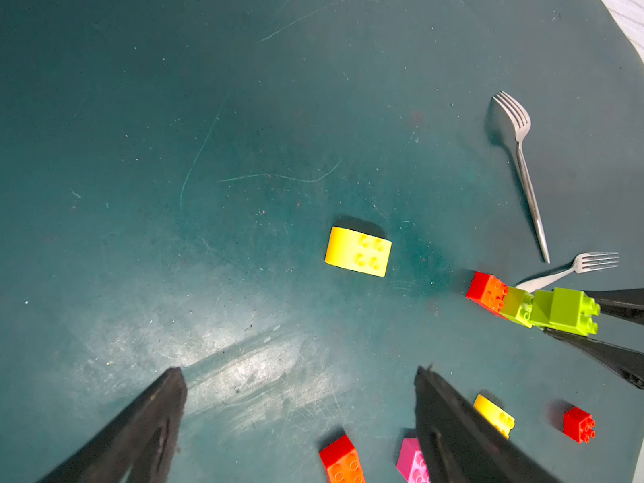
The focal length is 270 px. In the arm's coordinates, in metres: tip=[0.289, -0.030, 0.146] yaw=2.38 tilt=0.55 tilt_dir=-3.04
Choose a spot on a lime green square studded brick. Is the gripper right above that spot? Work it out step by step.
Lime green square studded brick: pixel (565, 309)
Where the gripper would land: (240, 290)
Gap right in the image ≈ 0.272 m
Gap up in the image ≈ -0.024 m
Image right, in the arm's axes = (cos(yaw), sin(yaw)) = (cos(2.38), sin(2.38)) = (-0.724, 0.690)
Image up, in the arm's axes = (-sin(yaw), cos(yaw)) = (-0.690, -0.724)
Move = gap right × image right + gap up × image up = 0.272 × (-0.724, 0.690) + (-0.024) × (-0.690, -0.724) = (-0.180, 0.205) m
New position = tip + move = (0.289, -0.030) + (-0.180, 0.205) = (0.109, 0.175) m
Distance to move = √((-0.180)² + 0.205²) = 0.273 m
Lined up (within 0.02 m)? 0.273 ≥ 0.02, so no
